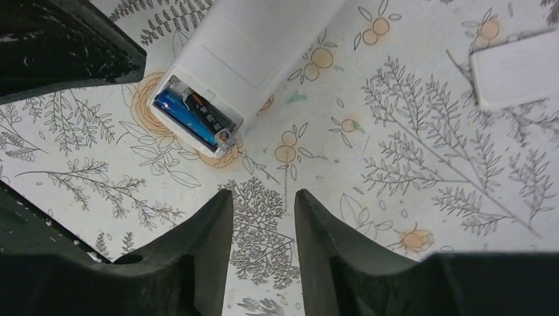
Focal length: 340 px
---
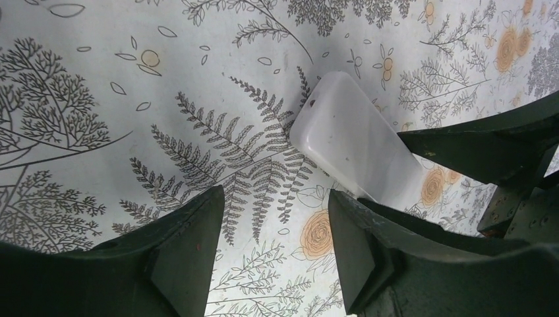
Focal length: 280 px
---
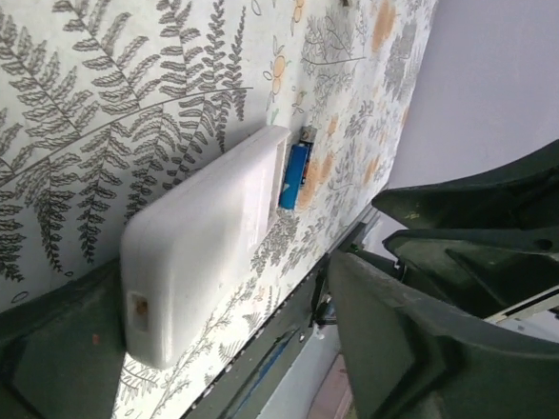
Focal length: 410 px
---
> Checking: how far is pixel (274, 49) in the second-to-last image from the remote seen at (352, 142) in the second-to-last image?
7.5 cm
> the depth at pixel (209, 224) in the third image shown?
13.4 cm
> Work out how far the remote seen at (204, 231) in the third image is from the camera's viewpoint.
13.0 cm
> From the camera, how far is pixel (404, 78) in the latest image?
59.7 cm
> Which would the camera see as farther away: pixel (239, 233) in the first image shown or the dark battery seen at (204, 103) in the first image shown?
pixel (239, 233) in the first image shown
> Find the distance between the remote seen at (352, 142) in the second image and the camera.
18.3 cm
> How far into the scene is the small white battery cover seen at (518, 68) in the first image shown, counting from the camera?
19.4 cm
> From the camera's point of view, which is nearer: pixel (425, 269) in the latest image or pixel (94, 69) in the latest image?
pixel (94, 69) in the latest image
